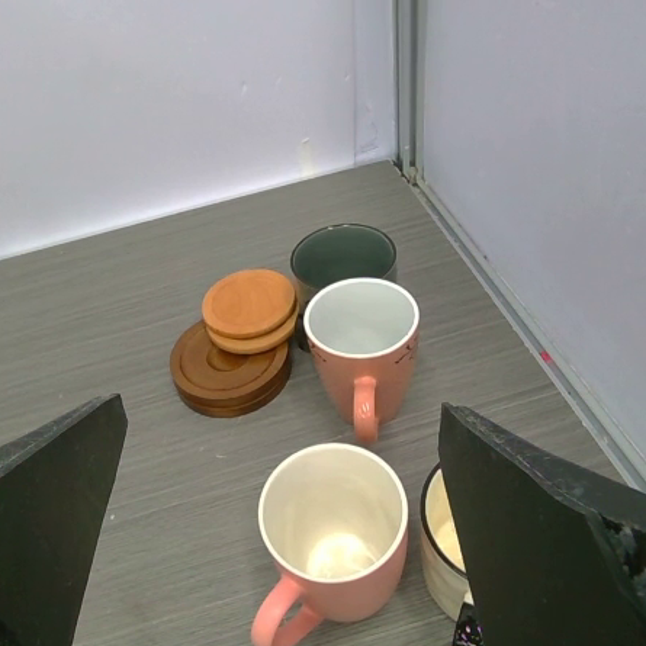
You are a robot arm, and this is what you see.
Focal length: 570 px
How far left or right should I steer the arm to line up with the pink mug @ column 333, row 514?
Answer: Probably 31 millimeters to the right.
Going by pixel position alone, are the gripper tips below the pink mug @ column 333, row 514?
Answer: No.
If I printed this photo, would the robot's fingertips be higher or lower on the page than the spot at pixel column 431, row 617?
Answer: The robot's fingertips are higher in the photo.
